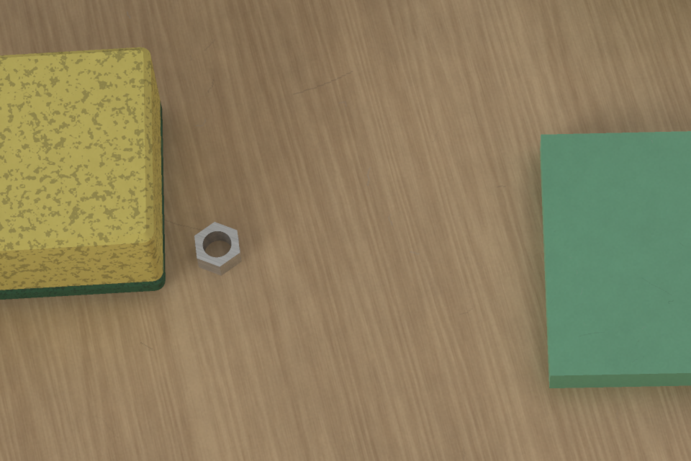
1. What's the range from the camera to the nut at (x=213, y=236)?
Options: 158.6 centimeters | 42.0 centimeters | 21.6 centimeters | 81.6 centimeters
81.6 centimeters
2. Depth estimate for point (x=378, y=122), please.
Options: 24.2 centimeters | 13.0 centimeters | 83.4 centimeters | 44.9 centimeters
83.4 centimeters
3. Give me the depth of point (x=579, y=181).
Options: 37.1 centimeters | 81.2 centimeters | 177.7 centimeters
81.2 centimeters
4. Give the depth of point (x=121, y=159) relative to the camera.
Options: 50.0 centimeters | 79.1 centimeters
79.1 centimeters
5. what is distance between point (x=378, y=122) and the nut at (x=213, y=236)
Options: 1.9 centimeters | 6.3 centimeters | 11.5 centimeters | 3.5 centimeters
6.3 centimeters
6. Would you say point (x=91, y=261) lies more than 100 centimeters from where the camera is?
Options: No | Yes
No
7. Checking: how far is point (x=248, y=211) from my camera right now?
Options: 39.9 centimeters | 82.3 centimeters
82.3 centimeters
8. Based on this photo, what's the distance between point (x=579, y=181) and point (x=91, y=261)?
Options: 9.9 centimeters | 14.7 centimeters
14.7 centimeters
